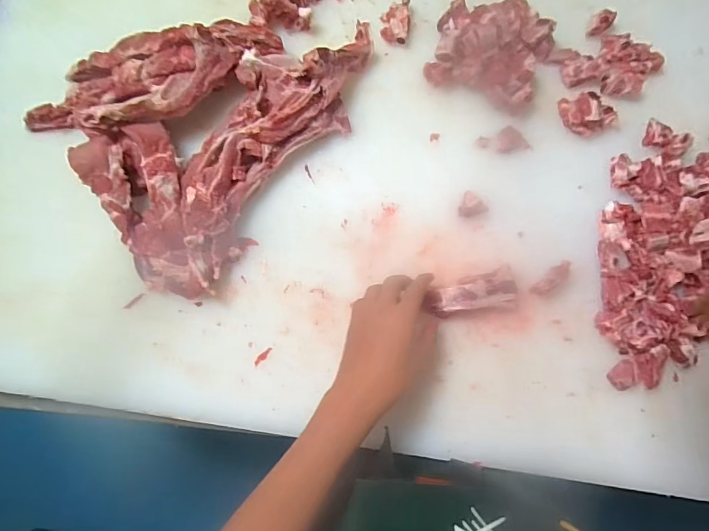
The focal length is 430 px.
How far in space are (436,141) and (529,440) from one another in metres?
0.390

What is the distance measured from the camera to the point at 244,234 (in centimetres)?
53.6

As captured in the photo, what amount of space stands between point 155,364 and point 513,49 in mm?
592

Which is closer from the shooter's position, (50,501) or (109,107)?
(109,107)

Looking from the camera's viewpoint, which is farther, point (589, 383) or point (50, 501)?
point (50, 501)

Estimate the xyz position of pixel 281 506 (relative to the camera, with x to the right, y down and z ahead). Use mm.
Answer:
(-60, 197, 350)

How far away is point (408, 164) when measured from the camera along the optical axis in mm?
558

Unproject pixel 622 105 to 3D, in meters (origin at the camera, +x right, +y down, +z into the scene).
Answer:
(0.348, -0.207, 0.556)

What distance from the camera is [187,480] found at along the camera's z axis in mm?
1332

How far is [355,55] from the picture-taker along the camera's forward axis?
0.544m

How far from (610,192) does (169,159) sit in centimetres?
55.2

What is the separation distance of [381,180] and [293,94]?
0.152 m

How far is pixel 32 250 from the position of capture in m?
0.526

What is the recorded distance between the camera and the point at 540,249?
21.17 inches

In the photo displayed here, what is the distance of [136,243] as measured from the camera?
51.9 cm

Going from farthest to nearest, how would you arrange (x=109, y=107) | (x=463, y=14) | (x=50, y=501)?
(x=50, y=501) → (x=463, y=14) → (x=109, y=107)

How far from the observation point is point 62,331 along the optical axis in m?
0.530

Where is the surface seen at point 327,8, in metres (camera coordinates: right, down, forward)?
(-0.037, -0.353, 0.589)

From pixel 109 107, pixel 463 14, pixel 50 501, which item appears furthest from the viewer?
pixel 50 501

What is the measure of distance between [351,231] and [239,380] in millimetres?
229

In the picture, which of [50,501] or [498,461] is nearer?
[498,461]

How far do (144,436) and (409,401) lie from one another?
1.138 m

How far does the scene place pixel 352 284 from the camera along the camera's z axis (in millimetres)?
541
